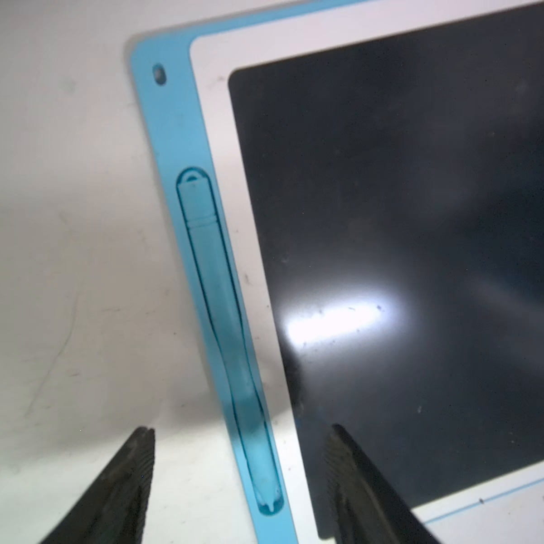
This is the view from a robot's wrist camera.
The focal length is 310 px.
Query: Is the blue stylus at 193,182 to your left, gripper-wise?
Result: yes
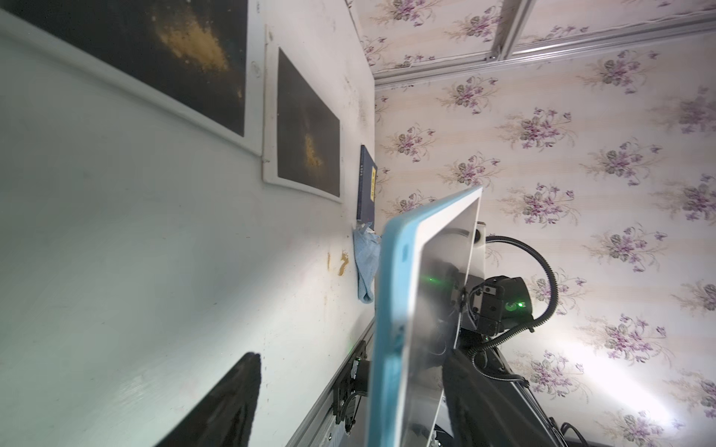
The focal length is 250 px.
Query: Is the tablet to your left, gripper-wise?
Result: no
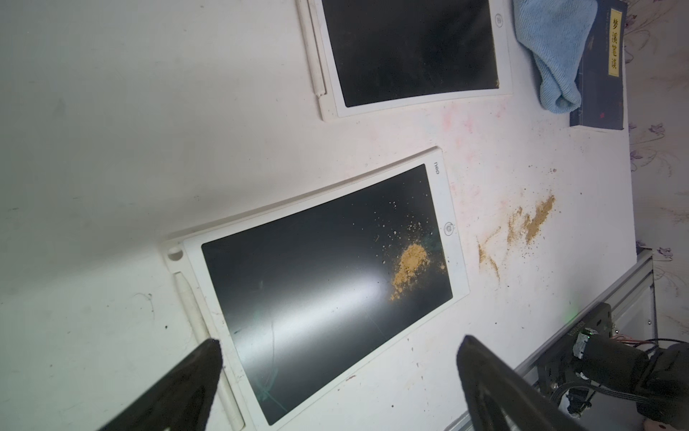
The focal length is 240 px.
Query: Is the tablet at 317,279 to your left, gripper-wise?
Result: yes
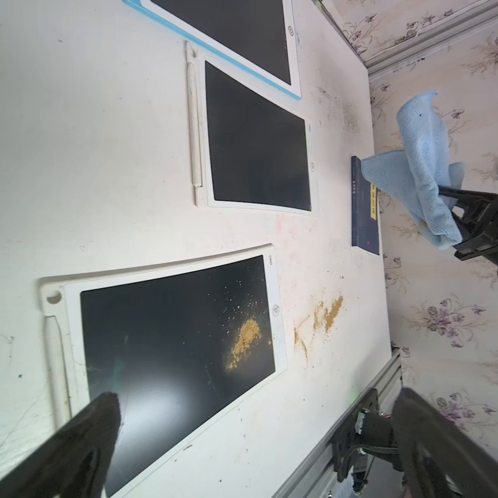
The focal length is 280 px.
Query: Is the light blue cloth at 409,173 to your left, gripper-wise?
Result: no
